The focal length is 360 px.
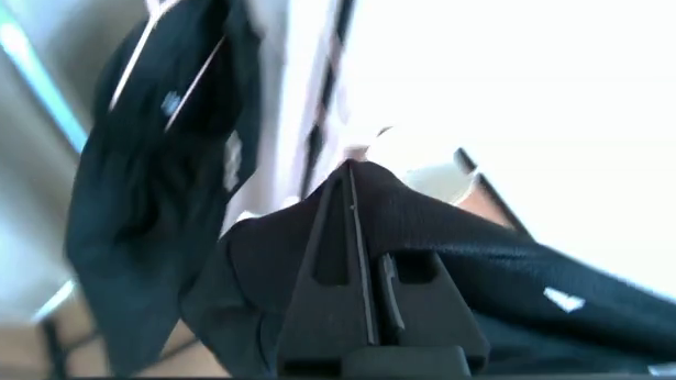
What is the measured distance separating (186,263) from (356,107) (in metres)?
0.77

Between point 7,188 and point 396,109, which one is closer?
point 7,188

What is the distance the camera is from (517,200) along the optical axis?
161.4 cm

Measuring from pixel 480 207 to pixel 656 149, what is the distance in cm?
70.8

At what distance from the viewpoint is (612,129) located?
1192 millimetres

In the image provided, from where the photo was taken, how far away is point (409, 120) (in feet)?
4.57

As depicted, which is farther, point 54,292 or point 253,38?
point 54,292

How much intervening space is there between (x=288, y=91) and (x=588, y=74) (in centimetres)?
100.9

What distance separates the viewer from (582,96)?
123.5cm

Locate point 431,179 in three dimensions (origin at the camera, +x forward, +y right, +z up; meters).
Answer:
(1.562, 0.402, 0.046)

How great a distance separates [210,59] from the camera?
478 millimetres

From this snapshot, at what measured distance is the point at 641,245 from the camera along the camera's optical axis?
1243mm

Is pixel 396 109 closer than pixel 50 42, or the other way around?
pixel 50 42

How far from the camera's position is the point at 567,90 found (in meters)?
1.27

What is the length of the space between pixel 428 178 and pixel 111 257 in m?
1.37

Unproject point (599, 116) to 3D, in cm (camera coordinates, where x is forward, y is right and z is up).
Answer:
(121.2, 87.6, 24.5)

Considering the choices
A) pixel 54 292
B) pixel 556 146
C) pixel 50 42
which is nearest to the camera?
pixel 50 42

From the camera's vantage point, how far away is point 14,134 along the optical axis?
1.977 feet

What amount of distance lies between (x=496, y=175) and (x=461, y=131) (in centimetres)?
25.8

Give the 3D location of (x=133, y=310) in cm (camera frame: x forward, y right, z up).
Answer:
(44.5, -25.6, -15.1)

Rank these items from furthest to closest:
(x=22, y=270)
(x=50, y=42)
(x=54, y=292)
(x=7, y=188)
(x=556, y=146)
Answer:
1. (x=556, y=146)
2. (x=54, y=292)
3. (x=22, y=270)
4. (x=7, y=188)
5. (x=50, y=42)

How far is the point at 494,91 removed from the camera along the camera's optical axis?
1474 mm

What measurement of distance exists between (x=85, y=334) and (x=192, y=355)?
34.9 cm
